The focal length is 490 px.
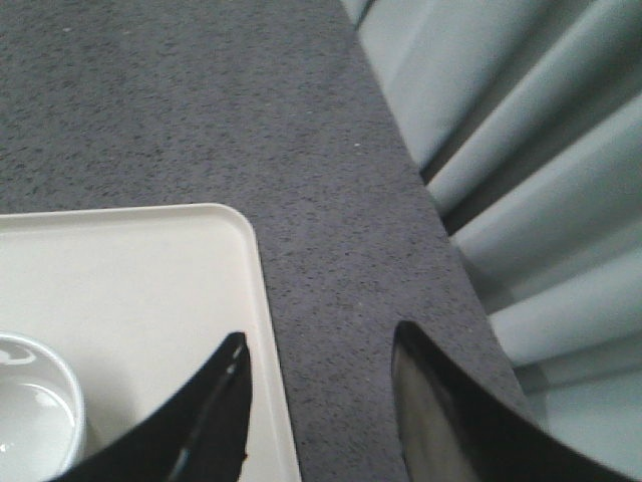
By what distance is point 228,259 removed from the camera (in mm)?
394

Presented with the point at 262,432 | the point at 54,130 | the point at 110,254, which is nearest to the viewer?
the point at 262,432

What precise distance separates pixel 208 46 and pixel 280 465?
38.2 centimetres

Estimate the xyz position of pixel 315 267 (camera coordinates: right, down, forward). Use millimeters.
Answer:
(-2, 32, 418)

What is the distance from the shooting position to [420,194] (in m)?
0.492

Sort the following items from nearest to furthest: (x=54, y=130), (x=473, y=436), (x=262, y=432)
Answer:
(x=473, y=436) → (x=262, y=432) → (x=54, y=130)

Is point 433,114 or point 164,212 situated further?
point 433,114

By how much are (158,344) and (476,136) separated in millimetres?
312

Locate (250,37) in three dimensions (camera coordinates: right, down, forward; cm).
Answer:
(-7.0, -19.8, 51.3)

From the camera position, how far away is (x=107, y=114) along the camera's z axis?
422mm

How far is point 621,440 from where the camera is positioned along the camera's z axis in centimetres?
37.8

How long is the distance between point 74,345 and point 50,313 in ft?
0.092

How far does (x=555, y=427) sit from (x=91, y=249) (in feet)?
1.351

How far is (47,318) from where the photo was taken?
337mm

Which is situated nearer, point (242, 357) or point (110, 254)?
point (242, 357)

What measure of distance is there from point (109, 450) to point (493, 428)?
5.4cm

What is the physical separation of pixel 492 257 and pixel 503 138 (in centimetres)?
11.8

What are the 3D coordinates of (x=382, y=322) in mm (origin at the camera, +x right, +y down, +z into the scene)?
(55, 79, 416)

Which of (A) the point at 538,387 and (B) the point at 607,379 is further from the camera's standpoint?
(A) the point at 538,387

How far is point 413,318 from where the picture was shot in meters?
0.428

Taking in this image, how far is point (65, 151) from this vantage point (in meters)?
0.396

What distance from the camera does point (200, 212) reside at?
400 mm

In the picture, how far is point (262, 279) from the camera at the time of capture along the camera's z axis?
0.385m
